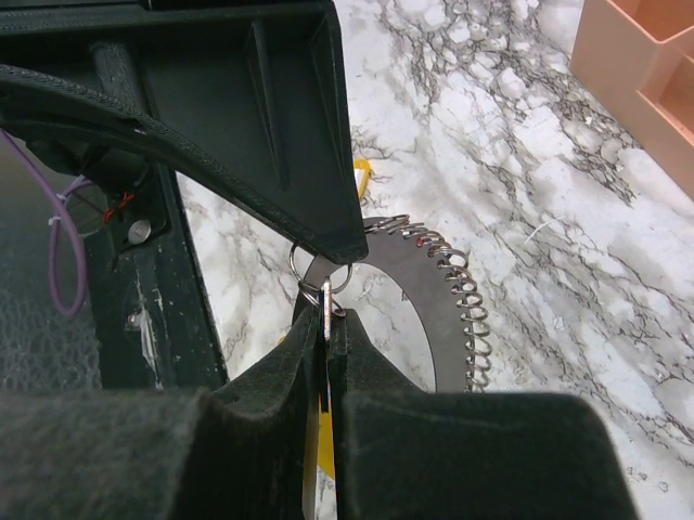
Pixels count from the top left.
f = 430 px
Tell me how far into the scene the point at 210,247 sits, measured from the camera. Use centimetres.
45 centimetres
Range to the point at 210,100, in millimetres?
125 millimetres
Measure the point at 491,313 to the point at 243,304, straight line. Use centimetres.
23 centimetres
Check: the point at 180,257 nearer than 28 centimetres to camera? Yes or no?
No
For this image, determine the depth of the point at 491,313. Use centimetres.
35 centimetres
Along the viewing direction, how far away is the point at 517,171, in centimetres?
38 centimetres
